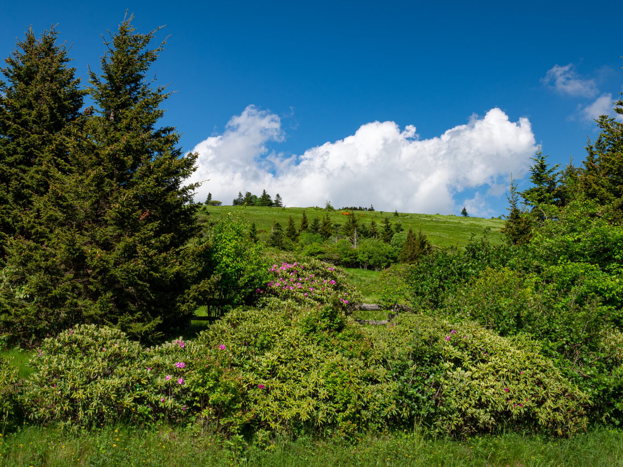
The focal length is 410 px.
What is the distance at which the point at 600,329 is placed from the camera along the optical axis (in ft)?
27.1

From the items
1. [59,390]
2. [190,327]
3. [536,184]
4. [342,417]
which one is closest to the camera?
[59,390]

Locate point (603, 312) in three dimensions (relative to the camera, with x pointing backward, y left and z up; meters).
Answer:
(-10.39, -6.33, -1.78)

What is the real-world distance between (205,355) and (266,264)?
570 cm

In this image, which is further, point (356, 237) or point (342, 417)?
point (356, 237)

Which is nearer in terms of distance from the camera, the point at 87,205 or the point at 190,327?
the point at 87,205

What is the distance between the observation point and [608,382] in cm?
717

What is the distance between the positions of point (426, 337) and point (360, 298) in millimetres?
5327

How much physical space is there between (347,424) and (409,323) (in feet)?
7.53

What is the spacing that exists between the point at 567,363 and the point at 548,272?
17.7ft

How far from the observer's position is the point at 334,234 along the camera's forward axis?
73435mm

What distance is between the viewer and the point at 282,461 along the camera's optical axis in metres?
5.02

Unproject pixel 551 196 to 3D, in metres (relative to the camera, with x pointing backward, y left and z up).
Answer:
(-25.39, -12.90, 2.05)

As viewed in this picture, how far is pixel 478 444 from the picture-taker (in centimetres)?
599

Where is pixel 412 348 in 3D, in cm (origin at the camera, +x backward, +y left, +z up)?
(-662, -146, -176)

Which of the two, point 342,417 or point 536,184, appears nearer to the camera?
point 342,417

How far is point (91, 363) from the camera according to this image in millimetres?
5322

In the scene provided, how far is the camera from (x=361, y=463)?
5153 millimetres

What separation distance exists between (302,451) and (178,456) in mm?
1562

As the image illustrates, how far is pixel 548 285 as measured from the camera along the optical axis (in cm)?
1045

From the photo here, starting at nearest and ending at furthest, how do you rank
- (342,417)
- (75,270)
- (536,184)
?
(342,417) → (75,270) → (536,184)

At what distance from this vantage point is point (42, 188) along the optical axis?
10835 mm

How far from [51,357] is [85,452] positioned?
1.50m
